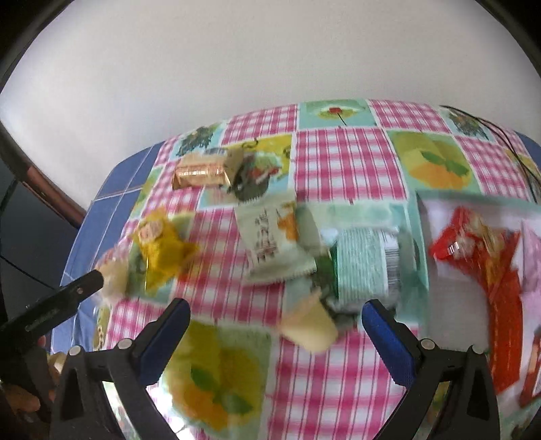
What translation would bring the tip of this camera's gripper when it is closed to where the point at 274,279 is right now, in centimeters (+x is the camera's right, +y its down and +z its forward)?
(-0.1, -0.2, 4.3)

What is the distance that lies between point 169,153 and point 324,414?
451 mm

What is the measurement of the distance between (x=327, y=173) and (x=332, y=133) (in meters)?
0.08

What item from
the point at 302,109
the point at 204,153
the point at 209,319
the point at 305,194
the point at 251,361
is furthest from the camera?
the point at 302,109

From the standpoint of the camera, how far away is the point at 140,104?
0.33 meters

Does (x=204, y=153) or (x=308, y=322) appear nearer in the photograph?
(x=308, y=322)

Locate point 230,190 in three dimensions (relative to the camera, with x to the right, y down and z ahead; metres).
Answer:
(-0.053, -0.058, 0.246)

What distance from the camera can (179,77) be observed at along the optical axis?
11.05 inches

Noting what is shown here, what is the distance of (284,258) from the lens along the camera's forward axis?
0.556 feet

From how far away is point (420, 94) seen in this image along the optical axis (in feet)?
0.75

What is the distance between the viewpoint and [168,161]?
0.34 meters

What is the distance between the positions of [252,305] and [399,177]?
199mm

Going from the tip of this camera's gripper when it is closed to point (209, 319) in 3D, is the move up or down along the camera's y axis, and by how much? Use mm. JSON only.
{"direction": "down", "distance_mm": 40}

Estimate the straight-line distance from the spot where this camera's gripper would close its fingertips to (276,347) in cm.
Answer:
5.8

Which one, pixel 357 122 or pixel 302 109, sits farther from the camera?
pixel 302 109

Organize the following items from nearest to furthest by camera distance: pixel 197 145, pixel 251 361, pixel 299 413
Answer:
pixel 299 413, pixel 251 361, pixel 197 145

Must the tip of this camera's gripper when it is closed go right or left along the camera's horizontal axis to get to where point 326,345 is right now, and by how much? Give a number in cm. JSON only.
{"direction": "right", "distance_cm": 3.6}

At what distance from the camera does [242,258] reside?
201 millimetres

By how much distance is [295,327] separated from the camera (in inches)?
4.92

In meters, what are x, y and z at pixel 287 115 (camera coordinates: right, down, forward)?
(0.021, -0.193, 0.288)

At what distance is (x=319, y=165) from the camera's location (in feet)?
0.74

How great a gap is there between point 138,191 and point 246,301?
0.32 meters

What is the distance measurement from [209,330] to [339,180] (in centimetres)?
19.9

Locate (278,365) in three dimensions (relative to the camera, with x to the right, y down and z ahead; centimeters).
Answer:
(0.4, 10.2, 14.5)

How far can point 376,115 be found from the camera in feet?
0.79

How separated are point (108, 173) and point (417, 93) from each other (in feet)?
2.89

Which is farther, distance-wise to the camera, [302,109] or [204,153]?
[302,109]
